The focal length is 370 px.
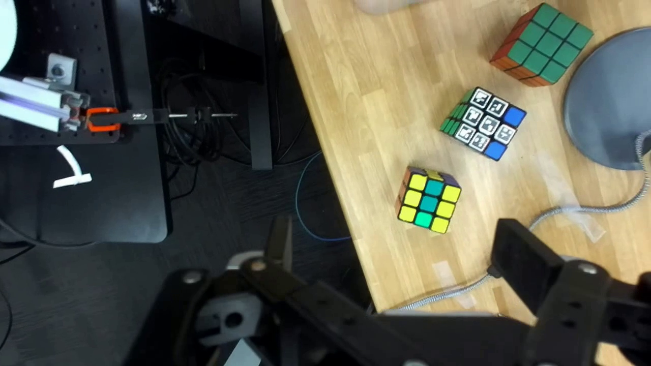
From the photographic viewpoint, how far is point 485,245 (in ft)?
1.481

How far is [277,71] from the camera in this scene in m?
1.168

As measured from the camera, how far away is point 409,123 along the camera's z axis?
1.436ft

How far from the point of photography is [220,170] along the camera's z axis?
1.251m

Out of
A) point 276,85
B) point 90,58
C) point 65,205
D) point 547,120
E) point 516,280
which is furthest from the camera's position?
point 276,85

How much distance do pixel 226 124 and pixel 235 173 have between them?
163 mm

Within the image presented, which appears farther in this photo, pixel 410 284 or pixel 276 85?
pixel 276 85

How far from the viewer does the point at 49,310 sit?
1.459m

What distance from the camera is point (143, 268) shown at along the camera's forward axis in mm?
1379

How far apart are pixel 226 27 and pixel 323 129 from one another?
891mm

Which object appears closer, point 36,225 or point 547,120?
point 547,120

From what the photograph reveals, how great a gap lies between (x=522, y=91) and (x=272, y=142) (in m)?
0.847

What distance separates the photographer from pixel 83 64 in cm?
46.0

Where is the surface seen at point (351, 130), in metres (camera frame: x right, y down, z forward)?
(0.031, -0.065, 0.449)

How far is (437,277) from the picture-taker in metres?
0.466

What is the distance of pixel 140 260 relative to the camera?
1372mm

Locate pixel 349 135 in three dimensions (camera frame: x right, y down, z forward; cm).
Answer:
(2.8, -5.9, 45.1)

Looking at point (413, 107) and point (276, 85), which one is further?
point (276, 85)

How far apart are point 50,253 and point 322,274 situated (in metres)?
1.025

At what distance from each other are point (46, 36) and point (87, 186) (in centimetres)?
19.3

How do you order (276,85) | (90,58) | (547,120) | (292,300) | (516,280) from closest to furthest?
(292,300)
(516,280)
(547,120)
(90,58)
(276,85)

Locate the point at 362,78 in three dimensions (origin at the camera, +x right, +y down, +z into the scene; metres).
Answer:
(0.043, -0.125, 0.435)

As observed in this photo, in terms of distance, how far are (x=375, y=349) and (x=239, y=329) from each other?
2.22 inches
